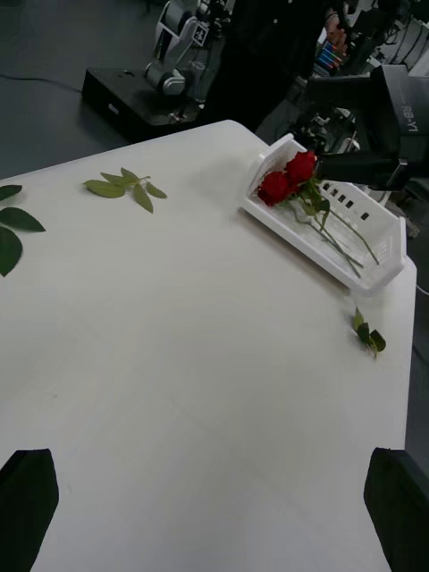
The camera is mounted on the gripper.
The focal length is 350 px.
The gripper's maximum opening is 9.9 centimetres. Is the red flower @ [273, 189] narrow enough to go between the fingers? yes
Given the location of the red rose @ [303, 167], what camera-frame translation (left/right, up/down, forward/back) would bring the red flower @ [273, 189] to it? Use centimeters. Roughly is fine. 7 centimetres to the right, 5 centimetres up, 1 centimetre back
